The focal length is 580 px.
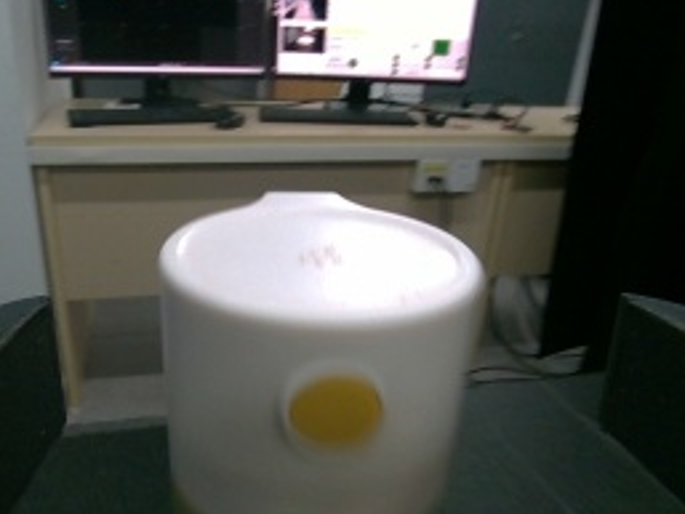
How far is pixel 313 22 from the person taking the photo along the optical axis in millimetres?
1579

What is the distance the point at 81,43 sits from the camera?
4.651 ft

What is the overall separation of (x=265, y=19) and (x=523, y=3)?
1926 millimetres

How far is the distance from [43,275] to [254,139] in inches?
22.84

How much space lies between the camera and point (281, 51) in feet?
5.177

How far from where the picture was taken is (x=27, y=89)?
119.8 cm

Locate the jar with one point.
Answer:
[321, 390]

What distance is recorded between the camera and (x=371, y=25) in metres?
1.627

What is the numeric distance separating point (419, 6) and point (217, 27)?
1.828ft

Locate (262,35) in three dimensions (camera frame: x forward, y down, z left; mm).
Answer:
(1562, -593, 219)

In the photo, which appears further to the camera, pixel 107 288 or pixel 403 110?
pixel 403 110

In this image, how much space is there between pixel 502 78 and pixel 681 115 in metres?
1.938

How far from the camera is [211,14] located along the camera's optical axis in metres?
1.503

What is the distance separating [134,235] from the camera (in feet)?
4.306

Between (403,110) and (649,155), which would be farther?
(403,110)

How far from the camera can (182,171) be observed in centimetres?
130.8

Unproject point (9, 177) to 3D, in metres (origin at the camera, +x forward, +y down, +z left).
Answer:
(1.168, -0.174, 0.716)

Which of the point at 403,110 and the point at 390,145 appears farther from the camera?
the point at 403,110
